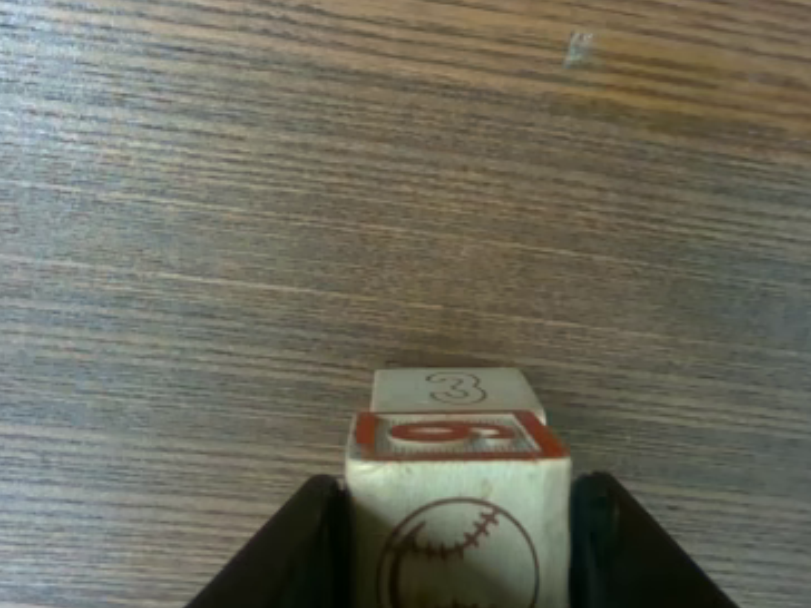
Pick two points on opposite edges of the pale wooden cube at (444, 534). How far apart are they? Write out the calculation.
Real span ~ 2.7 cm
Edges: (355, 534), (567, 534)
Span in the image = 567 - 355 = 212 px
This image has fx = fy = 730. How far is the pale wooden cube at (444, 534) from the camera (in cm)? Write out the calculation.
Distance = focal length * real span / span in the image = 730 * 2.7 / 212 = 9.3 cm
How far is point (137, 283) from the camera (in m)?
0.14
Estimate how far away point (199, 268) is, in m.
0.14
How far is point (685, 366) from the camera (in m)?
0.16
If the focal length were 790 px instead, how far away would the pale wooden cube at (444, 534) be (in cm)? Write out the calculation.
Distance = focal length * real span / span in the image = 790 * 2.7 / 212 = 10.1 cm
